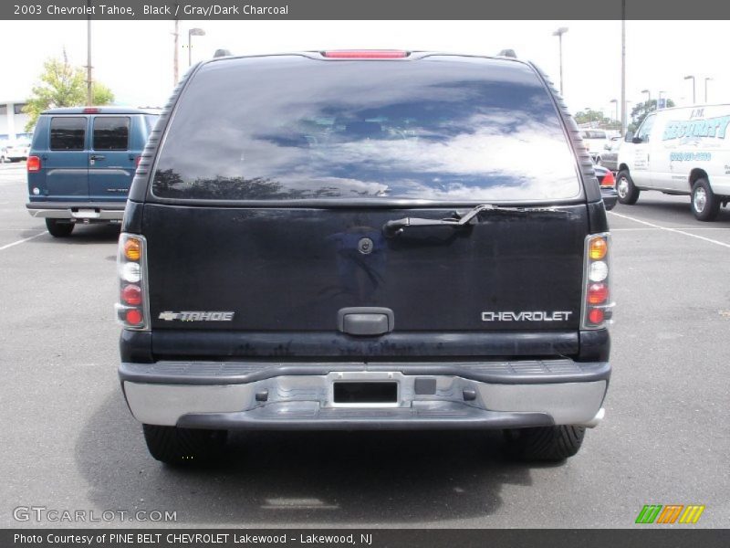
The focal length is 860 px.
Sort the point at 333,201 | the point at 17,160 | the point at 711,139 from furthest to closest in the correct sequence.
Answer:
the point at 17,160 > the point at 711,139 > the point at 333,201

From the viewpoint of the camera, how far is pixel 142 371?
365 centimetres

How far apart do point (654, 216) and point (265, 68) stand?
14.8m

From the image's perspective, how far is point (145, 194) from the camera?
3705 millimetres

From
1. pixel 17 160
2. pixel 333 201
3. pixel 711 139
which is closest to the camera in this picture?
pixel 333 201

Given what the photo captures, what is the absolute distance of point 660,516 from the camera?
12.8ft

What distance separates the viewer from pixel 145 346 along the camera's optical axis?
3.70 m

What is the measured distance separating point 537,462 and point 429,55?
2.16m

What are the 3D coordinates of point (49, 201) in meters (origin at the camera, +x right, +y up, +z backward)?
(-4.96, 1.14, -13.59)

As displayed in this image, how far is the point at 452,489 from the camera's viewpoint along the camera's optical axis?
4.21m

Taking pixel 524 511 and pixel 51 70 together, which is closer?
pixel 524 511

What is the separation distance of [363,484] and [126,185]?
396 inches

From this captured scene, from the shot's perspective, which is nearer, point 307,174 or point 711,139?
point 307,174

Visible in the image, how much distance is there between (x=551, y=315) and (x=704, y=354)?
12.0 ft

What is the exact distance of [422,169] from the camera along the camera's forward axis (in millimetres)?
3670

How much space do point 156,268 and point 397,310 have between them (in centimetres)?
104

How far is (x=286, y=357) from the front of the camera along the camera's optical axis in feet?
12.0

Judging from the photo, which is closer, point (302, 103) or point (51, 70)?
point (302, 103)

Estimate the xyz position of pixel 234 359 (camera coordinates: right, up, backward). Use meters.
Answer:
(-0.56, -0.36, -3.69)

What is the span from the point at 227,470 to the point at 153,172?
1629 mm

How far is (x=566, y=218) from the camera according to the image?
143 inches

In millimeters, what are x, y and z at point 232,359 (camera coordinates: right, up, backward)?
(-568, -365, -3693)

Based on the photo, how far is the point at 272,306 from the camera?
3668mm
